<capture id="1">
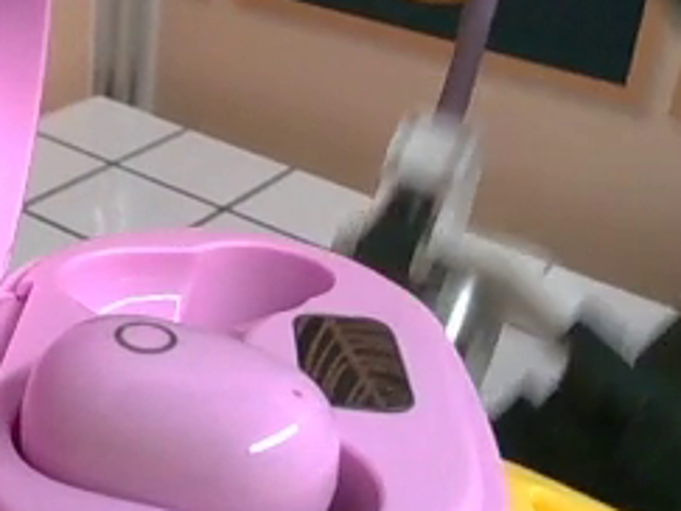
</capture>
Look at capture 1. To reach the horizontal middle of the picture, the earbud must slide right.
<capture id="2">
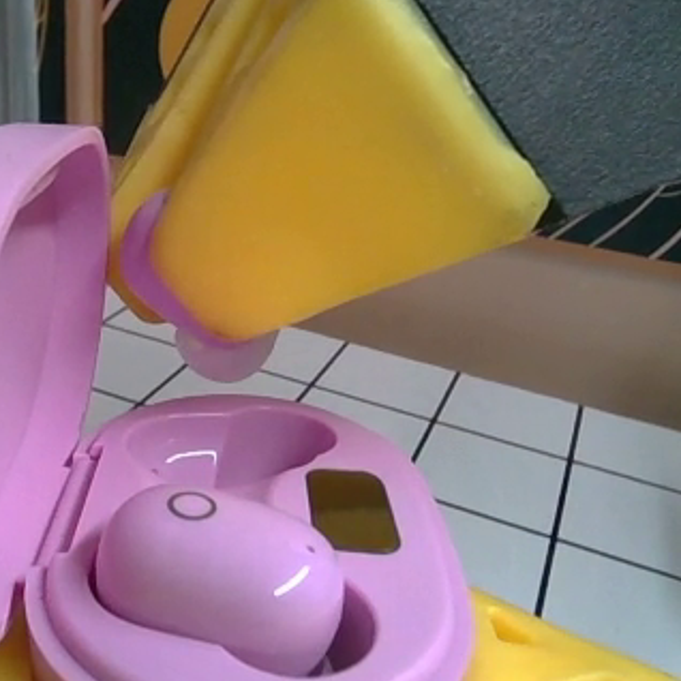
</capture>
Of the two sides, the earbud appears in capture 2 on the left.
